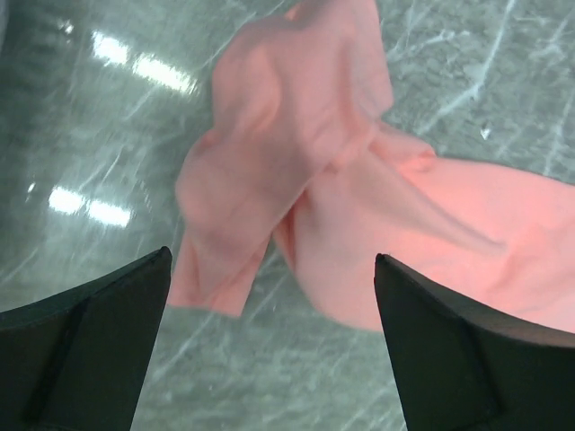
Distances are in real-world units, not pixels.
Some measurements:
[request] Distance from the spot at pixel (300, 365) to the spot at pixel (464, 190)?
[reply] about 220 millimeters
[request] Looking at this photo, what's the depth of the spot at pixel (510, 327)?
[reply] about 73 millimeters
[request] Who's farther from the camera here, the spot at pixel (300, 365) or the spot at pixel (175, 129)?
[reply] the spot at pixel (300, 365)
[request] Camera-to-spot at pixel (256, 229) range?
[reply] about 244 millimeters
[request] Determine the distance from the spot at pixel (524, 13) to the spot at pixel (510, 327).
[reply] about 328 millimeters
